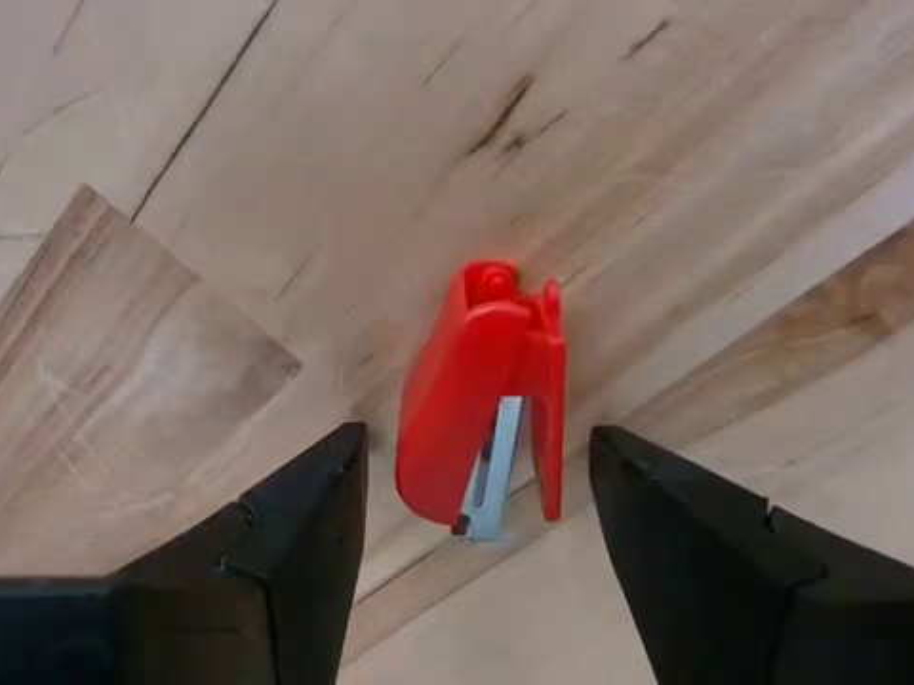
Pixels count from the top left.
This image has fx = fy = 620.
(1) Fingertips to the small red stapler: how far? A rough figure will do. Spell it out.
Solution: Three centimetres
